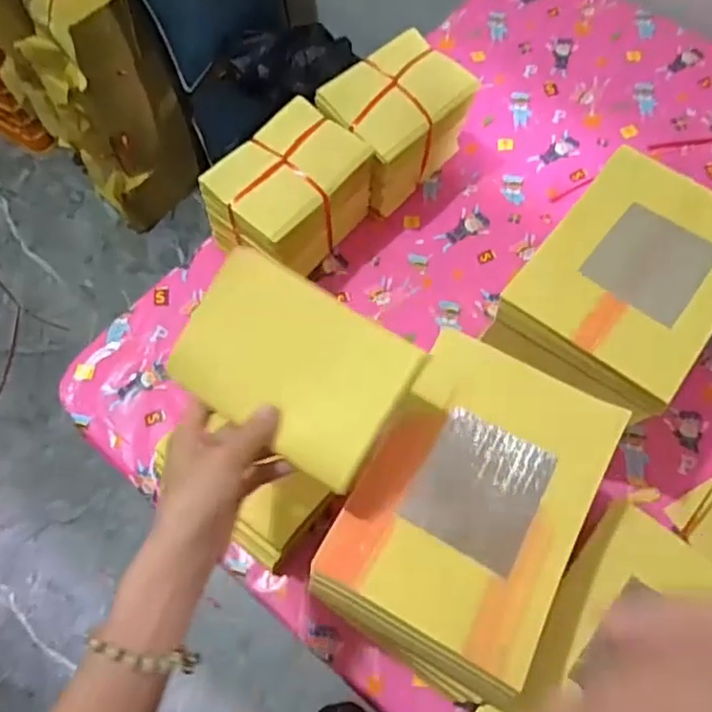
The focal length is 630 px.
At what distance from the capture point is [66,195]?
5.650 feet

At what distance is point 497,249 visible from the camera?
788 millimetres

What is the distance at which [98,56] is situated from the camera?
127.9cm

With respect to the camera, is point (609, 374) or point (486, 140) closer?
point (609, 374)

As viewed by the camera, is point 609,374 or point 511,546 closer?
point 511,546

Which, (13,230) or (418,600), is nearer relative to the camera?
(418,600)

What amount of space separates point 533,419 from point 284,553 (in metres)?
0.263

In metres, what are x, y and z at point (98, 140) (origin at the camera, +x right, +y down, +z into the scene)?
(-0.598, -0.500, 1.449)

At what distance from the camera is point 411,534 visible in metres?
0.461

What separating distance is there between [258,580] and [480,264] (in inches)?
17.80

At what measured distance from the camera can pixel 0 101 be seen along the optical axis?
1.636m

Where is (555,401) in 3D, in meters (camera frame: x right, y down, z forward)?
(0.155, 0.035, 0.485)

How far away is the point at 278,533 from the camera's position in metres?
0.587

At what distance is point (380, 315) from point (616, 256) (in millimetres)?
285

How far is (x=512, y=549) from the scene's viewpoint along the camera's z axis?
46.2 cm

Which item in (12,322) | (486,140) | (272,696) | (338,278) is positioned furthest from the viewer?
(12,322)

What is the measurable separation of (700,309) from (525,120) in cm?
45.3

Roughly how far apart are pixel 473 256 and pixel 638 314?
286mm

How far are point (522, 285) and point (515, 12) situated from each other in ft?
2.034

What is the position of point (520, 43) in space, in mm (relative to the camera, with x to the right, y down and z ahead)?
(245, -467, 935)

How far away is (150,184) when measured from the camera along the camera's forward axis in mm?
1598

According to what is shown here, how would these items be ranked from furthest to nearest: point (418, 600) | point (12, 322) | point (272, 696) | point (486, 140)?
point (12, 322), point (272, 696), point (486, 140), point (418, 600)

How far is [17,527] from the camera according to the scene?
4.522ft
